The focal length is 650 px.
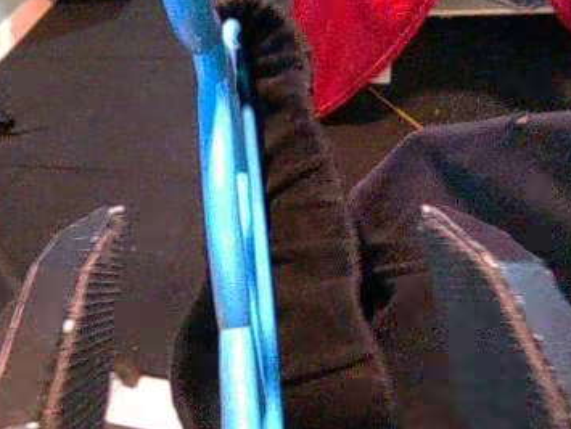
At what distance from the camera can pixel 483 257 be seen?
0.096 meters

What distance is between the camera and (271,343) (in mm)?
132

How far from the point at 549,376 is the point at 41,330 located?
0.059 m

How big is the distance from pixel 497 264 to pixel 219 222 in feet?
0.141

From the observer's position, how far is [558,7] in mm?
1090

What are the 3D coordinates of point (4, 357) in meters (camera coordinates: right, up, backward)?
(-0.033, -0.017, -0.076)

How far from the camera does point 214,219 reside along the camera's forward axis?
109 millimetres

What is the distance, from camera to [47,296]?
83mm

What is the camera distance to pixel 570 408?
75mm

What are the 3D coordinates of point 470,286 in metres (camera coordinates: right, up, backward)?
(0.026, -0.010, -0.097)

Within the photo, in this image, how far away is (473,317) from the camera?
0.316ft

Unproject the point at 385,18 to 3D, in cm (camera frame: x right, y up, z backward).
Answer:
(17.7, 35.2, -116.1)

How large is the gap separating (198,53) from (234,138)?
0.017m

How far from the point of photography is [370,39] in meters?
1.207

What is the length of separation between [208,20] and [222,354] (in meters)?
0.054

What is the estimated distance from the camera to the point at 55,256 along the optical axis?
91 millimetres
